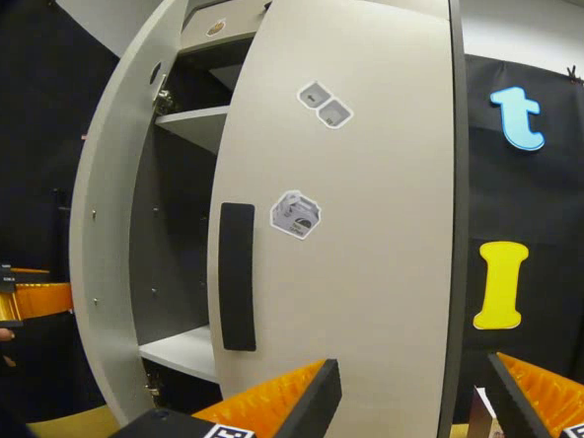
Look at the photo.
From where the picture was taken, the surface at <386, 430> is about 0.30 metres away.
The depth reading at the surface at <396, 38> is 0.35 metres.
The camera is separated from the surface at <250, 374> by 0.33 metres.
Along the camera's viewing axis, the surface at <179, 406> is 0.54 metres out.
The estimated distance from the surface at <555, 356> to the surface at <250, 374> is 0.98 metres.
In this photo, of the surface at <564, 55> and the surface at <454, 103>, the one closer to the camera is the surface at <454, 103>.
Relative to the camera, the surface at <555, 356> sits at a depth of 0.66 metres.
